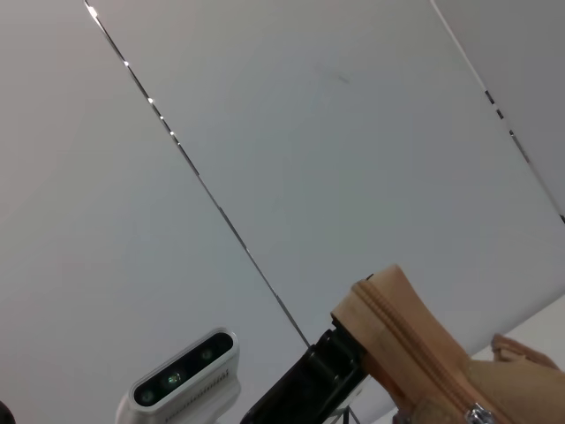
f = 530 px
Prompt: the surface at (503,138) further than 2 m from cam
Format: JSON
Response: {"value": false}

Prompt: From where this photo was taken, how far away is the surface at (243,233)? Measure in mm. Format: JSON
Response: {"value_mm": 724}

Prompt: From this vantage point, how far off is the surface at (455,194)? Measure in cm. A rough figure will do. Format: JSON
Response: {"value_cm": 76}

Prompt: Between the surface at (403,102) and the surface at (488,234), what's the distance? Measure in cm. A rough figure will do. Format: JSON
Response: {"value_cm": 22}

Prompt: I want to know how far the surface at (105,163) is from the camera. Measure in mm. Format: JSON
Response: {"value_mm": 701}

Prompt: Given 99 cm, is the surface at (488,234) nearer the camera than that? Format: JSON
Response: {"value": true}

